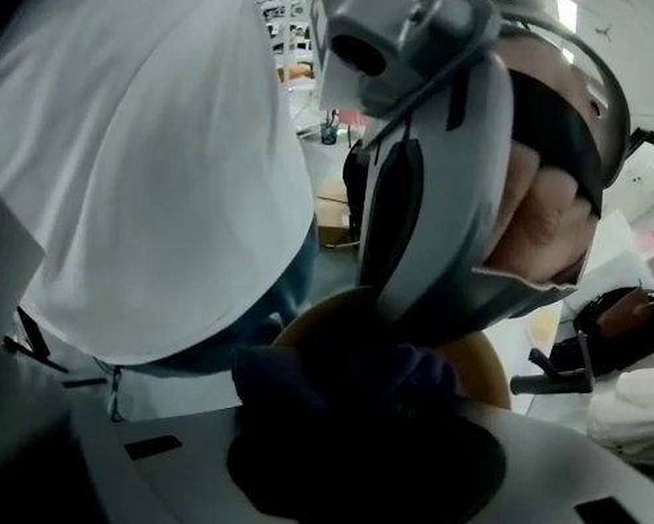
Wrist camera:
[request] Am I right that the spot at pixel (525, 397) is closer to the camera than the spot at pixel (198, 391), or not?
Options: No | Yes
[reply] Yes
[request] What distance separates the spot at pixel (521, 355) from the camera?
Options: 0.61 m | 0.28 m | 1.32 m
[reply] 0.28 m
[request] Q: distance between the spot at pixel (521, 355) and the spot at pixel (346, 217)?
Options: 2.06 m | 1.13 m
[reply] 1.13 m
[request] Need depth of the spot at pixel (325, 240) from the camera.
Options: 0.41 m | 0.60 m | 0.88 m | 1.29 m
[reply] 1.29 m
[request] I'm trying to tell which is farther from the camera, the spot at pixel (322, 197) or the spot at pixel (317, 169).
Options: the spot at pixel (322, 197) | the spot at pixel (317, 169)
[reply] the spot at pixel (317, 169)
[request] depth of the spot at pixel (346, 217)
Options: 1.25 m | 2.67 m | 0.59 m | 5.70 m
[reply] 1.25 m
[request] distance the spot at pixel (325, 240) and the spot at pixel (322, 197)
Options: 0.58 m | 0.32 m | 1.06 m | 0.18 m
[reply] 0.32 m
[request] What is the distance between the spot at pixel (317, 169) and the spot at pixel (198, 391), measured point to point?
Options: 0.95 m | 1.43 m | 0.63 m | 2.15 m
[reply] 2.15 m
